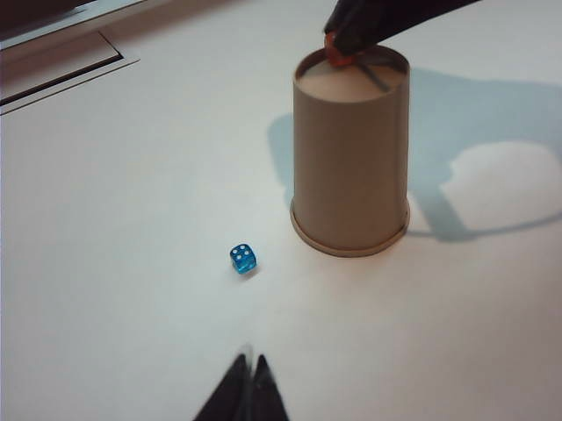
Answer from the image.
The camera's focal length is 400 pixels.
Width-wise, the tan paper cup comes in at 57 mm.
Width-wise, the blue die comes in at 12 mm.
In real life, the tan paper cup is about 101 mm long.
